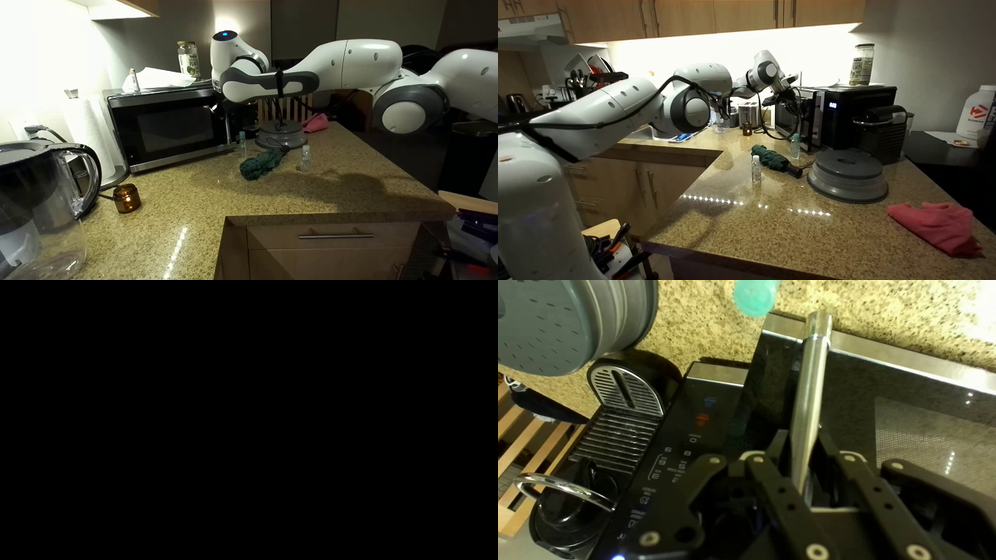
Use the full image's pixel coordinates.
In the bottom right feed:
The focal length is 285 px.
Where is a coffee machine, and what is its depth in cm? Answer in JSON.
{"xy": [615, 435], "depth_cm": 36.2}
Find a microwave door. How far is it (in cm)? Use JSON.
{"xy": [848, 372], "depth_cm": 21.4}
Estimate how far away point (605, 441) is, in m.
0.356
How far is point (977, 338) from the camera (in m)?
0.257
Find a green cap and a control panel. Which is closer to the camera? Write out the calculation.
Green cap: at (754, 296), depth ≈ 15.3 cm
Control panel: at (692, 435), depth ≈ 26.6 cm
Compare the depths: 15.3 < 26.6
Closer: green cap
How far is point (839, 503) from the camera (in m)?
0.128
